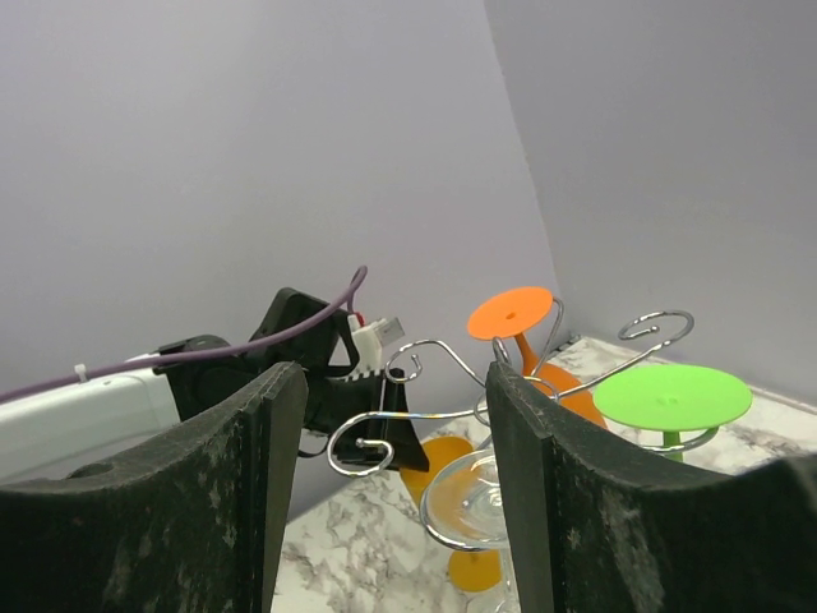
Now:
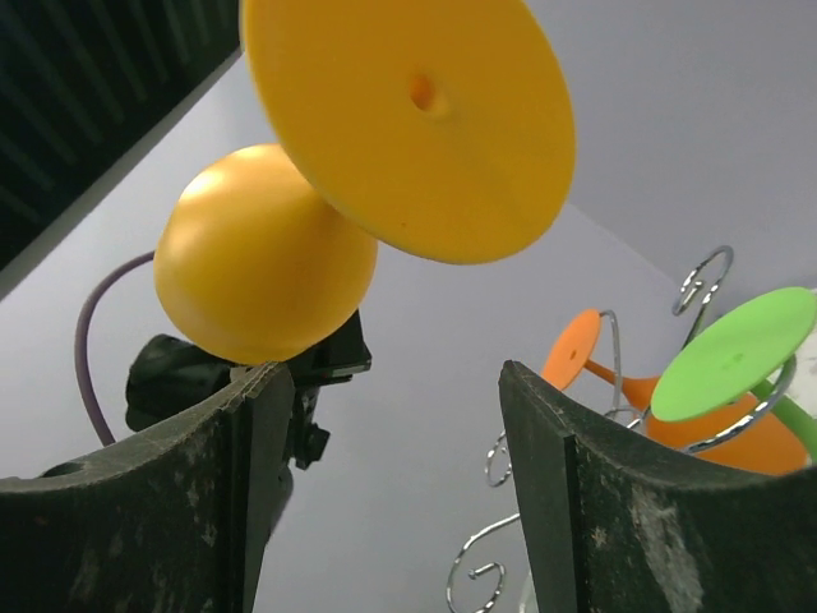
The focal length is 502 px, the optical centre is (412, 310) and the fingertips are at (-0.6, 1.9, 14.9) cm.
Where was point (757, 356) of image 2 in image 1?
[690, 410]
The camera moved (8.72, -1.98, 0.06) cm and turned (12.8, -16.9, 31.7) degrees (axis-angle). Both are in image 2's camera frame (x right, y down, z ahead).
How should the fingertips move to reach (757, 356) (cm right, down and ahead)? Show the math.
Match in image 1: (690, 410)
Lens distortion: small
With the camera's turn undone = (690, 410) rotated by (-12.8, 16.9, -31.7) degrees = (993, 305)
Disparity in x = 993 - 757 = 236 px
Pixels from centre = 993 - 412 = 581 px
Depth = (focal length * move right - pixels from centre * move ahead) / disparity = (502 * 8.72 - 581 * 0.06) / 236 = (4377.44 - 34.86) / 236 = 4342.58 / 236 = 18.4 cm
Right of the camera ~ 12.8 cm
Down from the camera ~ 1.7 cm
Offset = (right, down, depth) - fingertips = (12.8, 1.7, 18.4) - (-0.6, 1.9, 14.9) = (13.4, -0.2, 3.5) cm
Between the fingers? no
